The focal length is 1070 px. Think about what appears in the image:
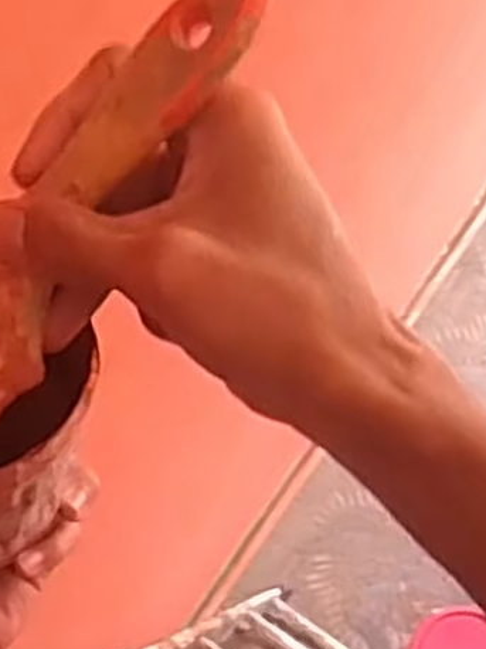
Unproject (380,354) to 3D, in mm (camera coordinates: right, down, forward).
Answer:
(38, 9, 296)

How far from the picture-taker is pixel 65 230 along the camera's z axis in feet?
0.987

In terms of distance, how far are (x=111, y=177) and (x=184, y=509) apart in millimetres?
1504

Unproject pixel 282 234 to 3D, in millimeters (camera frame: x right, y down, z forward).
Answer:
(11, -24, 294)

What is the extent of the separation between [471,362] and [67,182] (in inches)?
70.20

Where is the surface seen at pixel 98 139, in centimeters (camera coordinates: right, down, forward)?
(-4.1, -5.2, 31.2)

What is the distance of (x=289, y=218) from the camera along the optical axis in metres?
0.296

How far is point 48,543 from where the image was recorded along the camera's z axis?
42.9 cm

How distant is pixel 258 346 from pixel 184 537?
1533 millimetres

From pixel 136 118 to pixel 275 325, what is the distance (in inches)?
2.91

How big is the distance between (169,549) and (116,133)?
5.002ft

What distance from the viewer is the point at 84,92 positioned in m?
0.320

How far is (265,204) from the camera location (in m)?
0.296

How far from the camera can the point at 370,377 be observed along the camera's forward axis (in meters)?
0.292

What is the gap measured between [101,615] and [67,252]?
1.518 metres

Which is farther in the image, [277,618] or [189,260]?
[277,618]

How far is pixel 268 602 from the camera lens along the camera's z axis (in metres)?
1.641

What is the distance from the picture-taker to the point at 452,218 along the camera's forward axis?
201.1cm

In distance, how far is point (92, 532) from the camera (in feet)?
5.646
